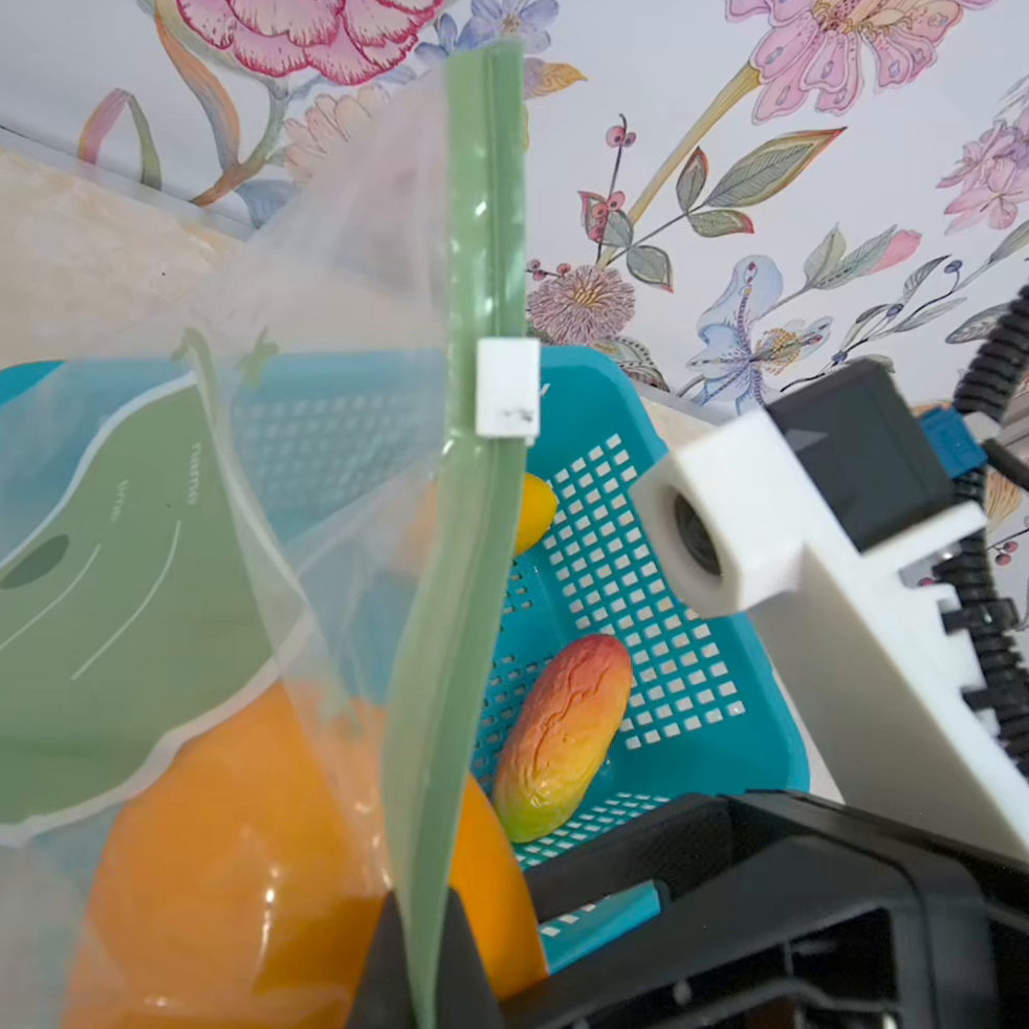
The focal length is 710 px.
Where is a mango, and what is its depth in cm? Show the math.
Location: (576, 702)
Edges: (518, 718), (603, 758)
Apparent span = sqrt((603 - 518)^2 + (758 - 718)^2) = 94 px
Real span ≈ 4.8 cm
Depth = focal length * real span / apparent span = 710 * 4.8 / 94 = 36.3 cm
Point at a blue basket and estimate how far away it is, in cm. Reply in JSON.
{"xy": [709, 728], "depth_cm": 39.3}
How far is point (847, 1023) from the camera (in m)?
0.10
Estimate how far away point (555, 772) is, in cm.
35.5
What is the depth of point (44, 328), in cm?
37.2
